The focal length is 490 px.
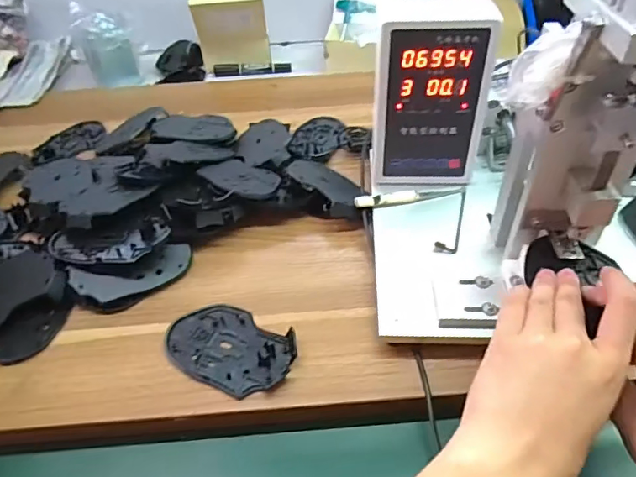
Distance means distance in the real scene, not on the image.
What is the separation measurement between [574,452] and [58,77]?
95.5 cm

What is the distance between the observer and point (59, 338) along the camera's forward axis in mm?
438

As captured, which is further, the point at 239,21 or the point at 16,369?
the point at 239,21

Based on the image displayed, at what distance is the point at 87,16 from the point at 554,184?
0.758m

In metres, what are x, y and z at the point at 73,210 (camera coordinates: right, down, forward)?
(-0.241, -0.028, 0.481)

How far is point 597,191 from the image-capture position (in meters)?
0.344

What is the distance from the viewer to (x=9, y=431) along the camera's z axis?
1.267 ft

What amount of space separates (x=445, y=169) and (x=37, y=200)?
1.445 ft

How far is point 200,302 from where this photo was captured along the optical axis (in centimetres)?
46.1

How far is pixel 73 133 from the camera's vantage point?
27.51 inches

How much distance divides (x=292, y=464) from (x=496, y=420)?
172 millimetres

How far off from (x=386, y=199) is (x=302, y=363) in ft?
0.649

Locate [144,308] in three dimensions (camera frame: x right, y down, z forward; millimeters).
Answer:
(-162, 66, 457)

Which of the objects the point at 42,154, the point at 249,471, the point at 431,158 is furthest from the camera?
the point at 42,154

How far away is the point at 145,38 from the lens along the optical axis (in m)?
0.953

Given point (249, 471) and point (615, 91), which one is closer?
point (615, 91)

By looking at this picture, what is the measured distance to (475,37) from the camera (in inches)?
17.11

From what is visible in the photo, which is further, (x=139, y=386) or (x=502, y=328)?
(x=139, y=386)

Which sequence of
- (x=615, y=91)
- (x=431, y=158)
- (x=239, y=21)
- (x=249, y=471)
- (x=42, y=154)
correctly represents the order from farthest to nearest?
(x=239, y=21) → (x=42, y=154) → (x=431, y=158) → (x=249, y=471) → (x=615, y=91)

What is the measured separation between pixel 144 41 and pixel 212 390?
31.24 inches

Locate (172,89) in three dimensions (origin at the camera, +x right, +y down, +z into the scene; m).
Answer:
(-0.249, -0.255, 0.835)

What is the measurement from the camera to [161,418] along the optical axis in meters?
0.380

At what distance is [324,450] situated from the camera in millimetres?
384
